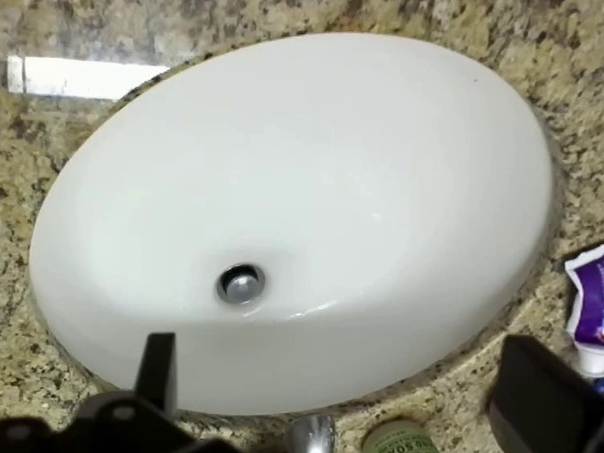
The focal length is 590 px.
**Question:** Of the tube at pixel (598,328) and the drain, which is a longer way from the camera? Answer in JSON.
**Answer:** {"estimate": "tube"}

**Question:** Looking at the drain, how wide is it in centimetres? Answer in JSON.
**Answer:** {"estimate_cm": 3.5}

